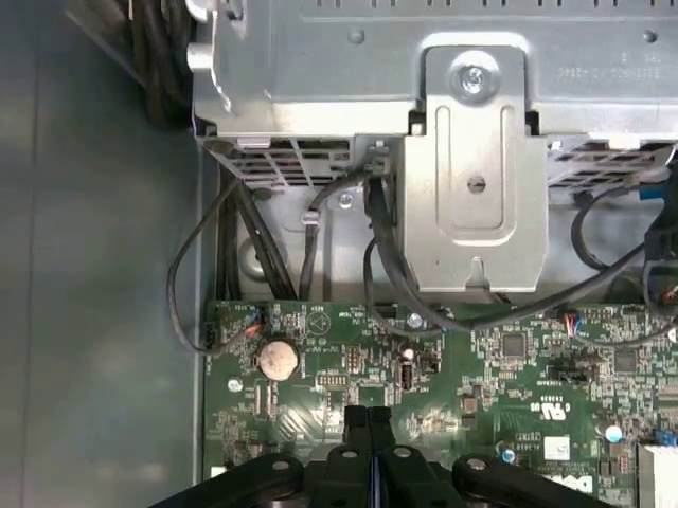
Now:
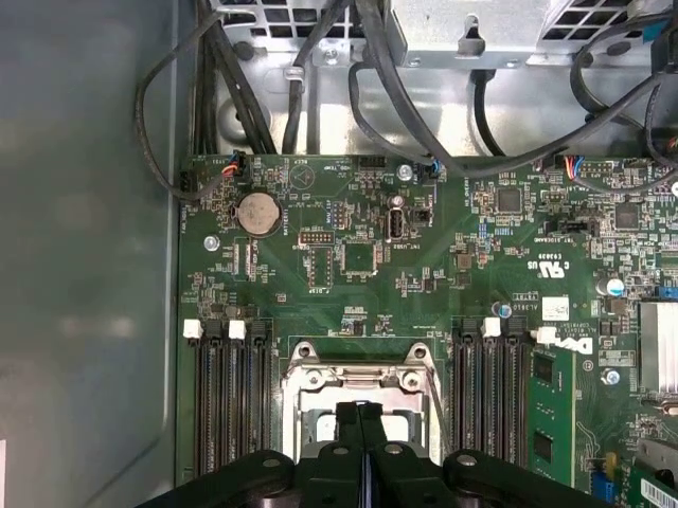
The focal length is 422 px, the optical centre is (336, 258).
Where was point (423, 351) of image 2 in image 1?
hidden
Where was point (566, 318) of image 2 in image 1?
[567, 457]
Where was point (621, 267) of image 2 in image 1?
[619, 409]
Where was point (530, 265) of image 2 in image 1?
[532, 406]
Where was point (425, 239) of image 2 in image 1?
[433, 382]
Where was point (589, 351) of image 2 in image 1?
[589, 489]
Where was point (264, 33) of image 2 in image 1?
[282, 184]
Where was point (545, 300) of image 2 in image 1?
[546, 439]
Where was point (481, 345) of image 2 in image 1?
hidden
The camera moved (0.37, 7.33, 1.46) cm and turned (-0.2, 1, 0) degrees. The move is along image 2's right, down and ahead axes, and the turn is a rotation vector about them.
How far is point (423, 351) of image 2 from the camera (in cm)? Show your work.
In image 1: hidden, so can't triangulate
Depth by eye ≈ 20.4 cm
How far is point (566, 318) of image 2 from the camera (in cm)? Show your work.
In image 1: (567, 457)
Lens distortion: small
With the camera's turn undone = (567, 457) rotated by (0.2, -1, 0) degrees = (557, 453)
Shift in y = 453 − 318 = 135 px
Pixels from centre = 453 − 258 = 195 px
Depth = (focal length × move down − pixels from centre × move ahead) / shift = (422 × 7.33 − 195 × 1.46) / 135 = (3093.26 − 284.7) / 135 = 2808.56 / 135 = 20.8 cm
